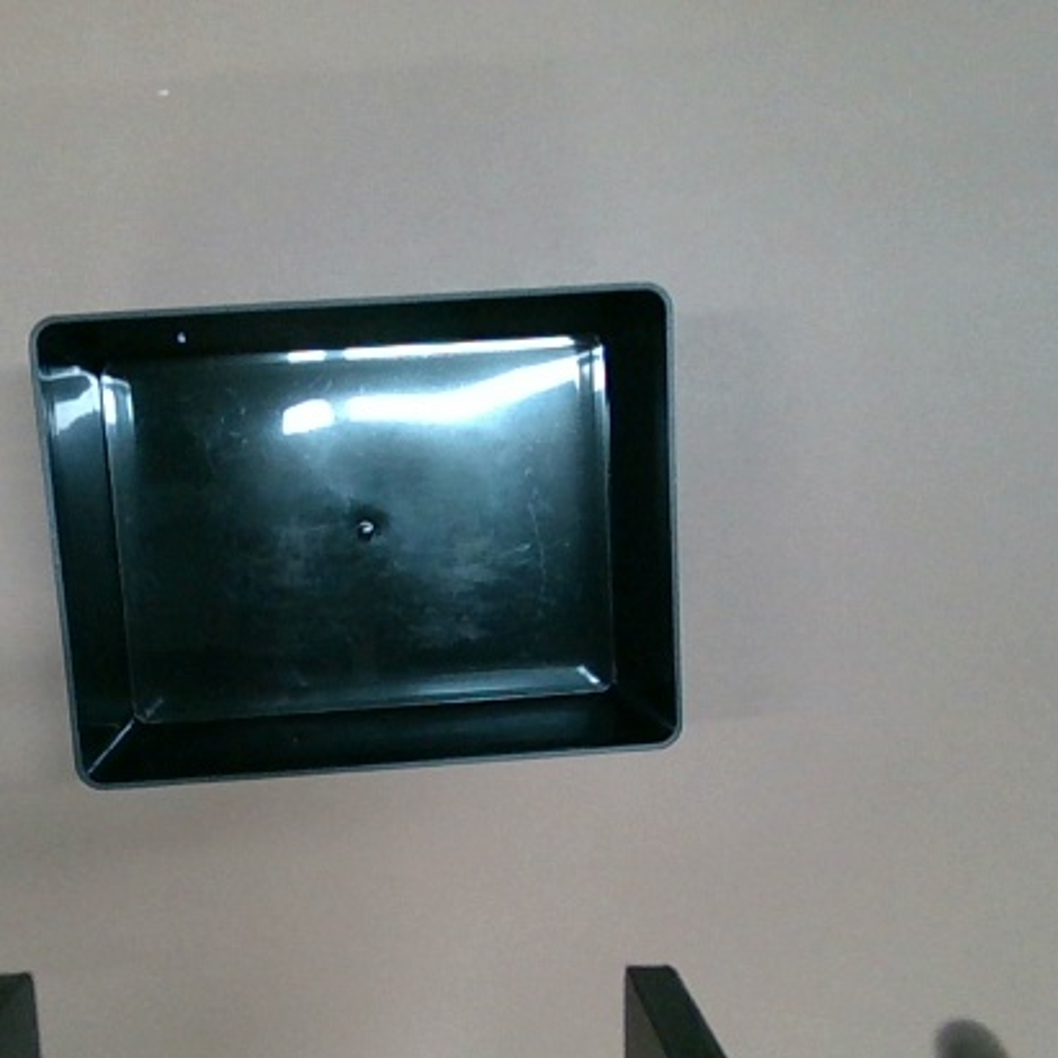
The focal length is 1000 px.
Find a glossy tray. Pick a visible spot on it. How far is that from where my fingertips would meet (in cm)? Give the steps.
Where the fingertips would meet: at (332, 984), depth ≈ 16.4 cm
Glossy tray: at (366, 529), depth ≈ 60.5 cm
Ahead = object depth - fingertip depth = 60.5 - 16.4 = 44.1 cm
Right of the fingertips ≈ -0.8 cm
Down from the fingertips ≈ -11.6 cm
Total distance = √(ahead² + right² + down²) = √(44.1² + (-0.8)² + (-11.6)²) = 45.6 cm
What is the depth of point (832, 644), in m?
0.626
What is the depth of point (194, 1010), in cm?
64.9
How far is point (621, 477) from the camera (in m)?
0.591
